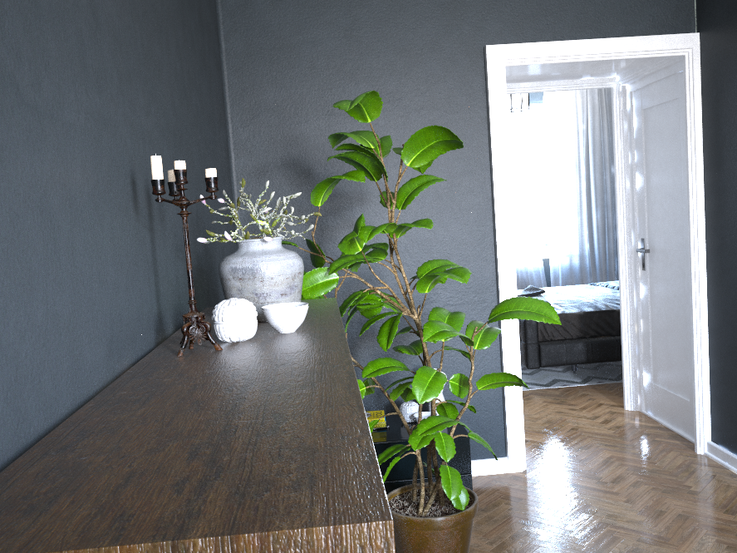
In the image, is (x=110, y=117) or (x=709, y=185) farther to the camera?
(x=709, y=185)

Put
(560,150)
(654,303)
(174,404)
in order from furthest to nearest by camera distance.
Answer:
1. (560,150)
2. (654,303)
3. (174,404)

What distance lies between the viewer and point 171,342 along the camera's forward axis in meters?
1.81

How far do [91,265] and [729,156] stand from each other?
11.0 ft

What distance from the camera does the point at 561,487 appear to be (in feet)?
12.3

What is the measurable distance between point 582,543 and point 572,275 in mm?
5805

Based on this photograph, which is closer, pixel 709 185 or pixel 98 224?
pixel 98 224

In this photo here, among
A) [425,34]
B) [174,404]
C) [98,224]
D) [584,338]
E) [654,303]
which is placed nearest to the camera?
[174,404]

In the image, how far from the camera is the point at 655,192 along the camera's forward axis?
4.59 m

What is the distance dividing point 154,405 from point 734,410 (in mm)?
3508

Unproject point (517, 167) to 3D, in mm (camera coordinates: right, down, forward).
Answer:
(1700, -1244, 8452)

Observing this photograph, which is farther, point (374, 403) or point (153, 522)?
point (374, 403)

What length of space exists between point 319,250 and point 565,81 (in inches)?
106

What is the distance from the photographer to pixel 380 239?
3899 millimetres

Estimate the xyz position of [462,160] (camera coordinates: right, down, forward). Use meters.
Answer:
(0.50, -0.61, 3.90)

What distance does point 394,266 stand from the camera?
2.87 metres

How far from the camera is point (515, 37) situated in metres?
3.87

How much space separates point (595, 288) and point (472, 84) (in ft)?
12.1

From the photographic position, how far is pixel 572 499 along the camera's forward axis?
3595mm

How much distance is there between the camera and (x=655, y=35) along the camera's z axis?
3.88 meters

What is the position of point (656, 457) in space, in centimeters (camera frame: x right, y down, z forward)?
(160, 100, 409)

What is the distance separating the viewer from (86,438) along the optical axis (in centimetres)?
100

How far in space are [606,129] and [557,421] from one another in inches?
185
